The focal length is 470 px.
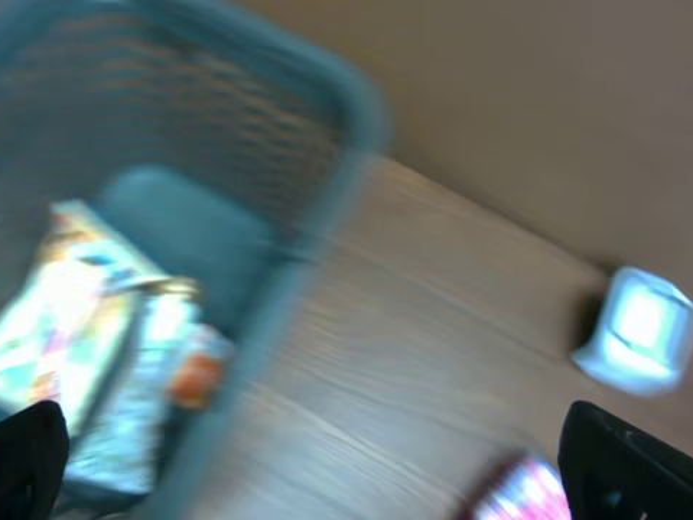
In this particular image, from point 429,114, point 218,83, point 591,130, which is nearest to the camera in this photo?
point 218,83

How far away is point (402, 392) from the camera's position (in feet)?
1.89

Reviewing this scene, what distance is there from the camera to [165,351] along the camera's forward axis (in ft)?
1.53

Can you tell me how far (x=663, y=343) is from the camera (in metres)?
0.60

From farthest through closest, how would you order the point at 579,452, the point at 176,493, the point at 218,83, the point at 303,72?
the point at 218,83
the point at 303,72
the point at 176,493
the point at 579,452

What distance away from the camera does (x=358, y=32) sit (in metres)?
0.56

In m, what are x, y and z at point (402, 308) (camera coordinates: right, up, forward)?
(0.070, -0.063, 0.618)

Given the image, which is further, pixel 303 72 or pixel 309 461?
pixel 309 461

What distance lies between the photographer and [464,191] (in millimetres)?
705

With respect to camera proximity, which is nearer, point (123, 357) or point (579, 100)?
point (123, 357)

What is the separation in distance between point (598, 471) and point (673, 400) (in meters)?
0.71

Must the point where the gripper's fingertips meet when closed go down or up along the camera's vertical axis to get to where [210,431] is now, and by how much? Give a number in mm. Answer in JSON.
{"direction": "down", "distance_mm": 65}

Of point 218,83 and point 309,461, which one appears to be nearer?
point 218,83

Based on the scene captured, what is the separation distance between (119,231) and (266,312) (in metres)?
0.33

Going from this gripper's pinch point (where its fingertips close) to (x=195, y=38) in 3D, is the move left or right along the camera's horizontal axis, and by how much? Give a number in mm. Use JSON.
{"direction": "left", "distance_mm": 119}

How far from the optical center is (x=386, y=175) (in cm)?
69.4

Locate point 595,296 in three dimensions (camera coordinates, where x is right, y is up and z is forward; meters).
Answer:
(0.352, -0.053, 0.696)

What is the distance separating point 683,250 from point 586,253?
0.11m

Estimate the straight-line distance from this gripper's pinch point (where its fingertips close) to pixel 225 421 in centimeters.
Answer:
19.5

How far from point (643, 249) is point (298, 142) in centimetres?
49.5

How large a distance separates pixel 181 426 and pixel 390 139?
0.47 meters

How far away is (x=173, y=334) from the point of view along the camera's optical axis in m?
0.47

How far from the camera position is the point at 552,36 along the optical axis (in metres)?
0.47

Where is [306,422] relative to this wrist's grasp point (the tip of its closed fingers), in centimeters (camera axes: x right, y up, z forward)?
(-3.7, -15.2, 43.9)

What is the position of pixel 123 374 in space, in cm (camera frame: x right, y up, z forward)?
(-22.4, -11.5, 45.2)

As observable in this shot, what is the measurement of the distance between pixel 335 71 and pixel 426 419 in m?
0.41

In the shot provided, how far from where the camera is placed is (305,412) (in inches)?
21.18
